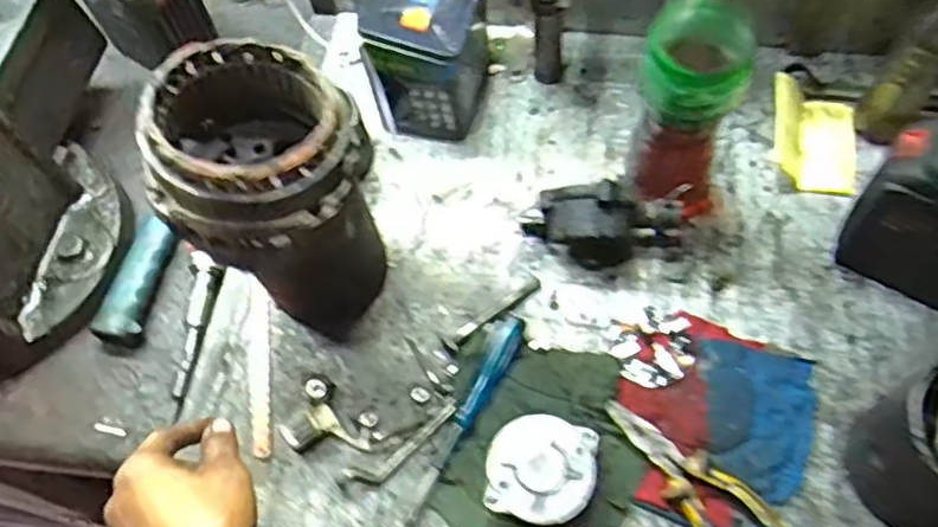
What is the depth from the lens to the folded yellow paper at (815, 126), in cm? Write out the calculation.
Edges: (794, 76), (795, 189)
Physical size parallel to the image plane ≈ 10.9 cm
Apparent size = √((795 − 794)² + (189 − 76)²) = 113 px
Focal length ≈ 730 px
Distance = focal length × physical size / apparent size = 730 × 10.9 / 113 = 70.4 cm
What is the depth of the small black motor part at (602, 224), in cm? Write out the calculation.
Edges: (523, 234), (682, 206)
Physical size parallel to the image plane ≈ 14.2 cm
Apparent size = √((682 − 523)² + (234 − 206)²) = 161 px
Distance = focal length × physical size / apparent size = 730 × 14.2 / 161 = 64.4 cm
